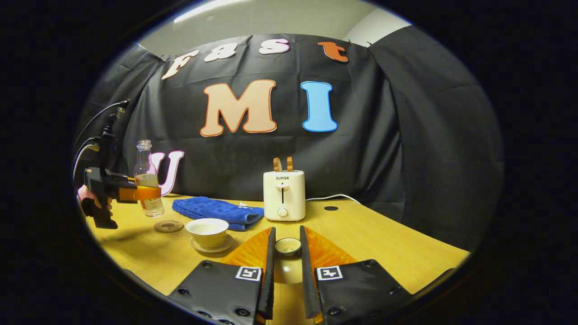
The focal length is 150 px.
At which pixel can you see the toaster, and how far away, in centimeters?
[284, 195], 41.9 centimeters

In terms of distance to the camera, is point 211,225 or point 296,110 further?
point 296,110

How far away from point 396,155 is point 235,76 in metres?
0.991

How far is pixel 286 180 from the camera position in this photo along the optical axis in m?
0.418

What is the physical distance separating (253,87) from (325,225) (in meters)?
0.777

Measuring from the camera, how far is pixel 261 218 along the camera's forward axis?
0.467 meters

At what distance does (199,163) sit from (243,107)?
0.405 m

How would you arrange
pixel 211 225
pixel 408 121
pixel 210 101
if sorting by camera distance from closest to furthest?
pixel 211 225 → pixel 408 121 → pixel 210 101

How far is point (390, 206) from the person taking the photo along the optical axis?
1.869ft

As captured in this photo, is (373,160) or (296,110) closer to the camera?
(373,160)

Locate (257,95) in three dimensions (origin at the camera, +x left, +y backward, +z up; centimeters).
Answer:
(16.6, -65.1, 40.9)

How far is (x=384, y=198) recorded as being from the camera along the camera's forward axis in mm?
603

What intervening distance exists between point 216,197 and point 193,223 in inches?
20.27

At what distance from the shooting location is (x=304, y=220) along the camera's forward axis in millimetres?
431

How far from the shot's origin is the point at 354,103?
0.643 m

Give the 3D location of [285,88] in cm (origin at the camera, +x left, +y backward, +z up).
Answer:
(2.3, -66.1, 45.8)

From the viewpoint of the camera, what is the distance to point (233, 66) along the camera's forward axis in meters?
0.644

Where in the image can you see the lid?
[288, 246]

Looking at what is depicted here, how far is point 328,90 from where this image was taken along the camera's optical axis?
0.661m
